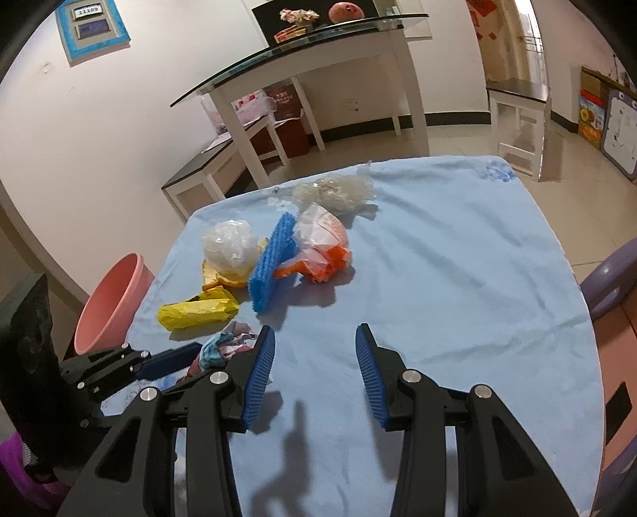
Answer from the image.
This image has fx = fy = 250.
- What is the true 3D distance from the spot at (209, 323) to the pink basin at (111, 302) in mm?
- About 364 millimetres
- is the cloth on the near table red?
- No, it's light blue.
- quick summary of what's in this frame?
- Black gripper jaws with blue pads reach over a table with a light blue cloth holding crumpled plastic bags, a yellow packet and a blue textured item, with a pink bucket to the left and a glass-topped table behind.
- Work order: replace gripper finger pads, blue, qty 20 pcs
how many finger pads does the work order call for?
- It calls for 20 pcs.
